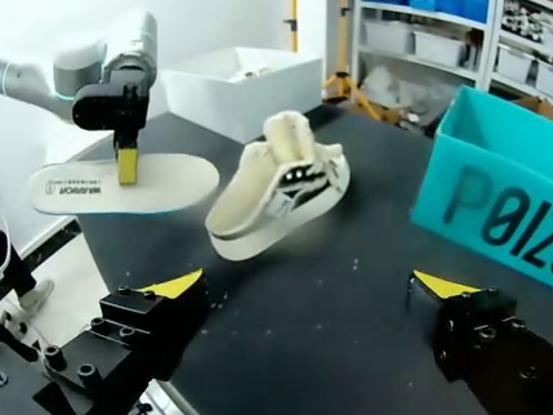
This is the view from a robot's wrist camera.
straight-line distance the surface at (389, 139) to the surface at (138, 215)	541 mm
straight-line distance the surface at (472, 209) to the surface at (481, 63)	1978 mm
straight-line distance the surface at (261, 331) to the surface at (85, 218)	413 mm
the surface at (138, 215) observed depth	443 mm
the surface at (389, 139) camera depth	562 mm
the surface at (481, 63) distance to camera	1393 mm
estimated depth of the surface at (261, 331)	287 mm
